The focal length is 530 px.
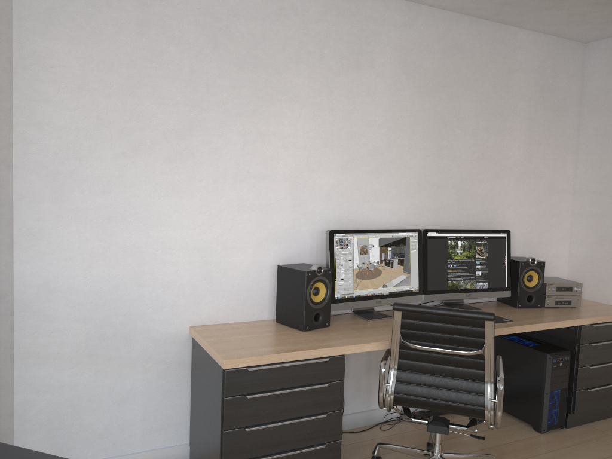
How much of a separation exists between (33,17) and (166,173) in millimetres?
905

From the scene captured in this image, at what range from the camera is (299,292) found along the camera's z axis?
9.34ft

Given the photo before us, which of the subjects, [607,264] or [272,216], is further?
[607,264]

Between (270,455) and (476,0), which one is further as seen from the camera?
(476,0)

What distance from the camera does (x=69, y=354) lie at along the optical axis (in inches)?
102

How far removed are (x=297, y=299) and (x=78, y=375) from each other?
1.16 metres

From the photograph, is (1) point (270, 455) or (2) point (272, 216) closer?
(1) point (270, 455)

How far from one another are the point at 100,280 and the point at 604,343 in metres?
3.16

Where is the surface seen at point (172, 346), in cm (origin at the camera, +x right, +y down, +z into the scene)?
(-71, 62, 282)

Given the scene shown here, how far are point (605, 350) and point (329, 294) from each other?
6.64 ft

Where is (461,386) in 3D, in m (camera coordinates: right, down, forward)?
(0.75, 0.76, 2.55)

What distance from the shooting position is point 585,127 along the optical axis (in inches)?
160

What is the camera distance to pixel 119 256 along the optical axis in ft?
8.72

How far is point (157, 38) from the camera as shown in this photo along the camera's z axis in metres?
2.65

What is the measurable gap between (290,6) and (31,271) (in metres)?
1.93

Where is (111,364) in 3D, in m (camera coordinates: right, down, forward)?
(-0.99, 0.68, 2.69)

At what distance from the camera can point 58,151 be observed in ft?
8.18

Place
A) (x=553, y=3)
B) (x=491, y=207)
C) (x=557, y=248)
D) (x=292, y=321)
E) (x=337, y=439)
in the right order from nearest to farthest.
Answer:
(x=337, y=439) < (x=292, y=321) < (x=553, y=3) < (x=491, y=207) < (x=557, y=248)

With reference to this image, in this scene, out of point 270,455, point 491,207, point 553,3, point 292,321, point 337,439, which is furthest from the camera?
point 491,207

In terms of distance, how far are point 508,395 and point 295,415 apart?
1.85m

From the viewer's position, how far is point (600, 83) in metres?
3.95

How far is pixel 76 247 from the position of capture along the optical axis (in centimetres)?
257

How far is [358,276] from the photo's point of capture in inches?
122
